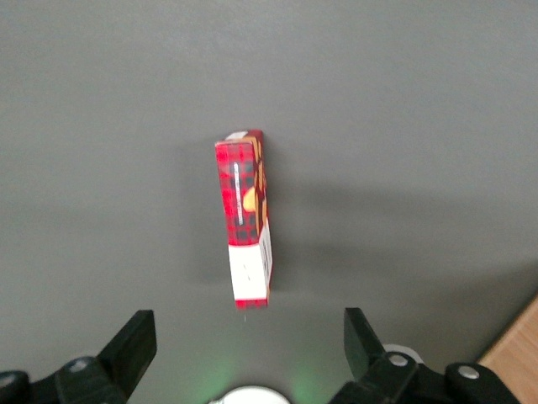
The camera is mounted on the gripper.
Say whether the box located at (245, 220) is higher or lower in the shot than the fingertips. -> higher
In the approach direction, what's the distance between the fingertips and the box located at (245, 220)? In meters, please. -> around 0.217 meters
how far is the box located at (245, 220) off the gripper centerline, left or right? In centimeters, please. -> 1.6 centimeters left
